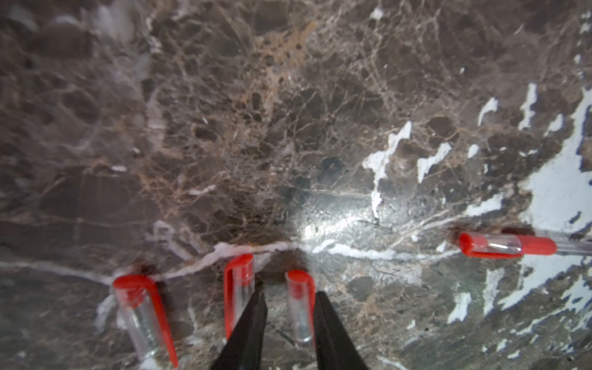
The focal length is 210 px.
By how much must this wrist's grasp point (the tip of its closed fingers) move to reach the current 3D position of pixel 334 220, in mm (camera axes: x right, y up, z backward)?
(22, 34, -4)

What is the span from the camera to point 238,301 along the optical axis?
9.6 centimetres

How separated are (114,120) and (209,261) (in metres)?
0.063

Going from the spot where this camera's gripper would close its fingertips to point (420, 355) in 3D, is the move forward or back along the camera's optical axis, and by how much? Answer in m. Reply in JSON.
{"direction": "forward", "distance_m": 0.047}

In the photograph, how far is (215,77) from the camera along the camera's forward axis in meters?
0.074

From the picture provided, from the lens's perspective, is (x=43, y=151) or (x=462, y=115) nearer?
(x=43, y=151)

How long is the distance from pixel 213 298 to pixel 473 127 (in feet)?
0.482

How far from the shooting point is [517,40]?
0.092 meters

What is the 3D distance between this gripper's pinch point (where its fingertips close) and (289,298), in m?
0.012

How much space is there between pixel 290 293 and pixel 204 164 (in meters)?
0.072

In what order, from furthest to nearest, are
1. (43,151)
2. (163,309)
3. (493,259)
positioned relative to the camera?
(493,259), (163,309), (43,151)

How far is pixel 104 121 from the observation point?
71 mm

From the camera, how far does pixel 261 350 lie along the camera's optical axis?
0.068 metres

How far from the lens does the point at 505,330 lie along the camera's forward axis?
153 mm

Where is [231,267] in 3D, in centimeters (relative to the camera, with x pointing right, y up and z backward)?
(-2.5, -3.4, -9.0)

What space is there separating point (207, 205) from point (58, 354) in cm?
9.3

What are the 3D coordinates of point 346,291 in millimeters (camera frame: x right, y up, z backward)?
(31, -55, -113)

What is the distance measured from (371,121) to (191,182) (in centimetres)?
7.9

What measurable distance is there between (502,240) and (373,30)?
12.5 cm

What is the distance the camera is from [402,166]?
99 mm

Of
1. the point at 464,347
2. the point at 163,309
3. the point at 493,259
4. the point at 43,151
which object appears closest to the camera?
the point at 43,151

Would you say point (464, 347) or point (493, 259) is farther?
point (464, 347)

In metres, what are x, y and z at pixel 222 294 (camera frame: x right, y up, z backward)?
(-0.032, -0.049, -0.099)

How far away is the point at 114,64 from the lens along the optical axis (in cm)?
6.8

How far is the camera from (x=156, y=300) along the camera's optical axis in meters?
0.089

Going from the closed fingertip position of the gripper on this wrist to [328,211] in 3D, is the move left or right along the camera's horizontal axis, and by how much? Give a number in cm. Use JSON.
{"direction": "right", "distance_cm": 1.8}

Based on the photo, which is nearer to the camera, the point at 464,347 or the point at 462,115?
the point at 462,115
